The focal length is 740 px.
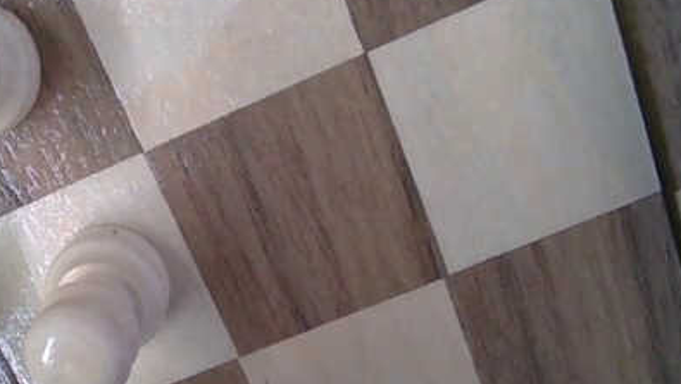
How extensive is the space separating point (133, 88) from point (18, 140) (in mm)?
16

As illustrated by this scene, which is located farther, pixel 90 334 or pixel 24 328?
pixel 24 328

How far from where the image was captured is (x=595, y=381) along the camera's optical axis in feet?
0.35

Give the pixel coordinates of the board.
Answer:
(500,123)

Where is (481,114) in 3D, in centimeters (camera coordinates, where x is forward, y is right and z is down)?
(9.7, 1.7, -0.9)

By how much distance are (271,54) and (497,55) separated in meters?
0.03

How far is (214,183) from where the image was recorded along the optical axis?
0.309 feet

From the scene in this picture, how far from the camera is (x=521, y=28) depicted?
0.10 metres

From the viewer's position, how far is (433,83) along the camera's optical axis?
3.77 inches

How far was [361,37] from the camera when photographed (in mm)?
93

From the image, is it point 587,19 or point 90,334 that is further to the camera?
point 587,19

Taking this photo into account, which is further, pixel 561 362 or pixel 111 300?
pixel 561 362

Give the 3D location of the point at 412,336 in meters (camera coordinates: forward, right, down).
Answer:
(0.102, 0.009, 0.020)

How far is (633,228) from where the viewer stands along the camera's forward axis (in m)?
0.10

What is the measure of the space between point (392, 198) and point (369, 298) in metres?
0.01

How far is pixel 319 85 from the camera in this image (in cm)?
9.4

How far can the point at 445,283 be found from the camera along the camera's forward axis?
0.10 m
